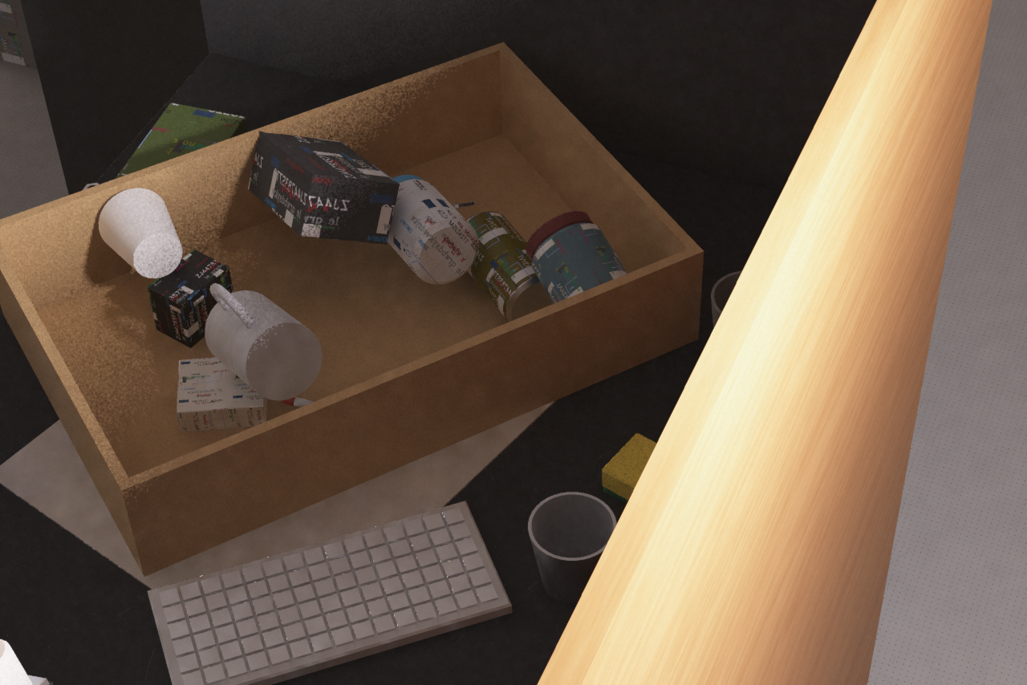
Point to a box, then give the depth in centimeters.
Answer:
(322, 188), 185.6 centimeters

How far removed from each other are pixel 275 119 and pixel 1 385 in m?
0.48

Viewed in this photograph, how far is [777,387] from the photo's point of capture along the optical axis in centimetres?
124.2

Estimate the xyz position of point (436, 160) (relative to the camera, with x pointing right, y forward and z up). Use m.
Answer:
(-0.087, 2.129, 0.205)

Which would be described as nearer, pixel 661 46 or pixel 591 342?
pixel 591 342

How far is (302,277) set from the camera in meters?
2.00

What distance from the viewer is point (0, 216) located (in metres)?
3.38

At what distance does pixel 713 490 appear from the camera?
1.13 m

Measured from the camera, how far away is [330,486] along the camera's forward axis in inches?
69.90

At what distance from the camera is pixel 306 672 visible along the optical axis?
5.384ft

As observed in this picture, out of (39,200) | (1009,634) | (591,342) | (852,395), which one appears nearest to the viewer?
(852,395)

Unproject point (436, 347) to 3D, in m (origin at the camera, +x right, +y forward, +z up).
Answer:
(-0.078, 1.918, -0.005)

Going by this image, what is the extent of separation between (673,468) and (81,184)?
7.619ft

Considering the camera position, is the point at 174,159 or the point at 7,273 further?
the point at 174,159

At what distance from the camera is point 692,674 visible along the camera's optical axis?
122.8 centimetres

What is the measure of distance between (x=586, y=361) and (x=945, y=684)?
1.04 metres

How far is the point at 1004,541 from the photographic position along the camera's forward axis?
9.181ft

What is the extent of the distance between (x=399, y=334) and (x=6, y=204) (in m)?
1.69
